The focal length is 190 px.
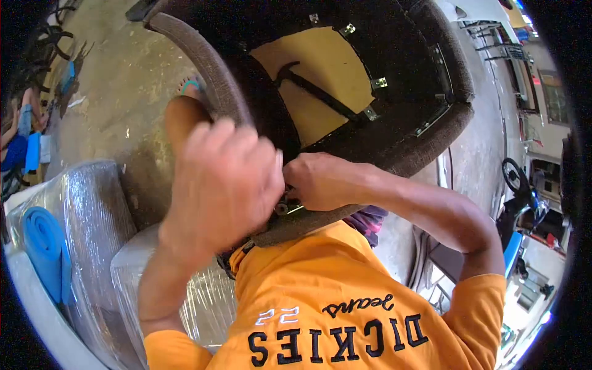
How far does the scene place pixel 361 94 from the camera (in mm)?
512

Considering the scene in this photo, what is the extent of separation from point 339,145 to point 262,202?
484 mm

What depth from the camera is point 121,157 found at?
719 mm

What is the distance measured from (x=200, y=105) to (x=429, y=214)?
17.14 inches

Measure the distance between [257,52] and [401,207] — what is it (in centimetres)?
59.7

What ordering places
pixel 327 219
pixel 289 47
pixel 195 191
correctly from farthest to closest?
pixel 289 47 → pixel 327 219 → pixel 195 191

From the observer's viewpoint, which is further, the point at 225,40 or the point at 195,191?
the point at 225,40

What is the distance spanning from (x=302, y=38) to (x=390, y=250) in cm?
131.2

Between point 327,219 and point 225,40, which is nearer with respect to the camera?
point 327,219

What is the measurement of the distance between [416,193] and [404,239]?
3.917 ft

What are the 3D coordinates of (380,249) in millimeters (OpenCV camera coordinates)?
(626, 452, 1110)

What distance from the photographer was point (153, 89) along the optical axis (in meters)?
0.69

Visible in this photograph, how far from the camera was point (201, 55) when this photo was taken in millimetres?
208

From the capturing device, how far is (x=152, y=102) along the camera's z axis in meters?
0.70

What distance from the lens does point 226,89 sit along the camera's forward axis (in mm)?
224

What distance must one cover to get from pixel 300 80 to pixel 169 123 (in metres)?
0.40

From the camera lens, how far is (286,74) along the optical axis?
0.52 meters

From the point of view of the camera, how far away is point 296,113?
558 millimetres

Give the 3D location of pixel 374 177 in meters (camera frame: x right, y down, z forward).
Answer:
(0.099, -0.005, 0.199)

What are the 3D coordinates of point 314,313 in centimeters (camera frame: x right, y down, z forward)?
(3.2, 15.7, 18.5)

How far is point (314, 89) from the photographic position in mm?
524

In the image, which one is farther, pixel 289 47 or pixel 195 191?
pixel 289 47

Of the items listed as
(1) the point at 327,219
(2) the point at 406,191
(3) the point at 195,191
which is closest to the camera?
(3) the point at 195,191
